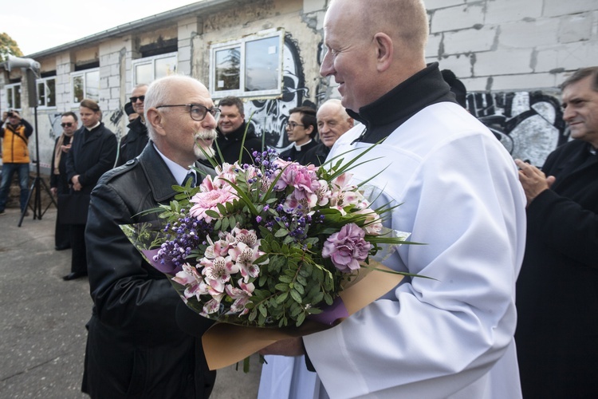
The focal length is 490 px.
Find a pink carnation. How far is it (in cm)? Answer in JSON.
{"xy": [347, 248], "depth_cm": 77.6}
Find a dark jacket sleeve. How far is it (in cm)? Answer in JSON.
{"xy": [125, 274], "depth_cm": 115.7}
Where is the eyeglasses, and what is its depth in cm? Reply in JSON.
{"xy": [197, 110], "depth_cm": 143.1}
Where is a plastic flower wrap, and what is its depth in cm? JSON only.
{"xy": [269, 241], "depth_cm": 78.7}
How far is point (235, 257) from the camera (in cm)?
77.7
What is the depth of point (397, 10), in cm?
102.1
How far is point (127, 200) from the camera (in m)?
1.213
